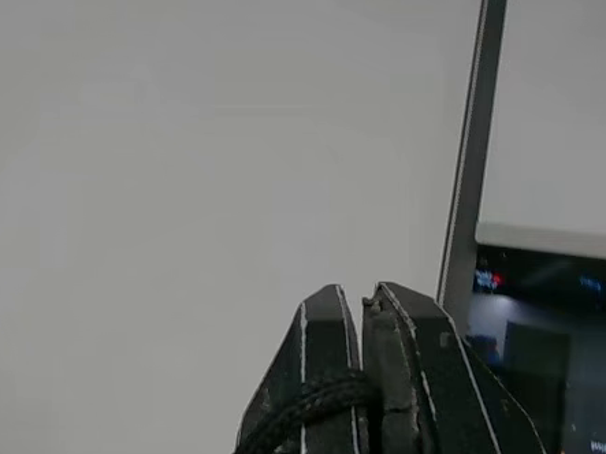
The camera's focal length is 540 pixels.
[INFO] camera range to the spot at pixel (434, 335): 7.5 cm.
[INFO] the spot at pixel (390, 342) distance from viewpoint: 7.4 cm.
[INFO] depth reading for the spot at pixel (353, 379): 6.6 cm.
[INFO] depth at the spot at pixel (380, 348): 7.4 cm.
[INFO] depth of the spot at pixel (333, 449): 5.9 cm.
[INFO] real distance the spot at pixel (357, 379) to the spot at pixel (531, 428): 2.2 cm.
[INFO] the spot at pixel (531, 428) z-depth: 6.5 cm.
